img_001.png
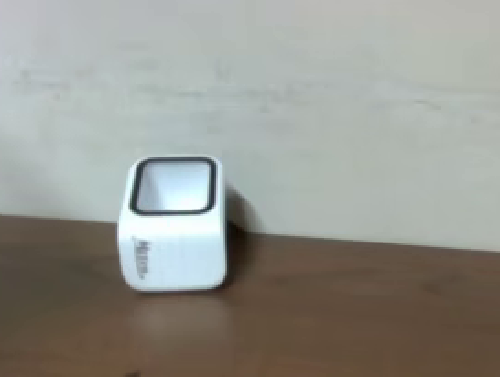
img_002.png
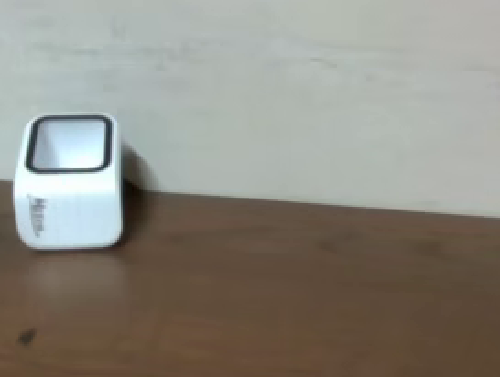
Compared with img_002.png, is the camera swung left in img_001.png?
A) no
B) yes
B) yes
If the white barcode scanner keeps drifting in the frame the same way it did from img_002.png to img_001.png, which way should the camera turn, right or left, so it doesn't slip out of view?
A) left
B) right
B) right
